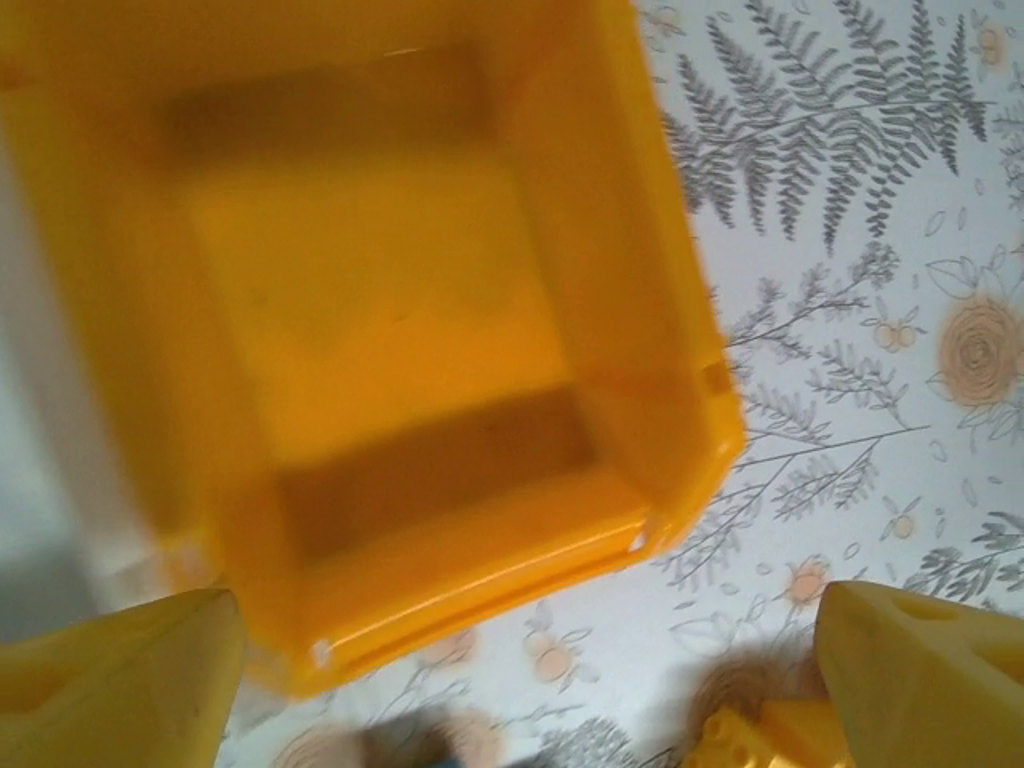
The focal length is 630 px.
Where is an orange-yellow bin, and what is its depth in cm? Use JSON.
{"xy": [372, 248], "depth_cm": 19.1}
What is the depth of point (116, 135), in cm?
13.7
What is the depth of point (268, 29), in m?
0.165
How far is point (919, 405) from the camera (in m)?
0.247
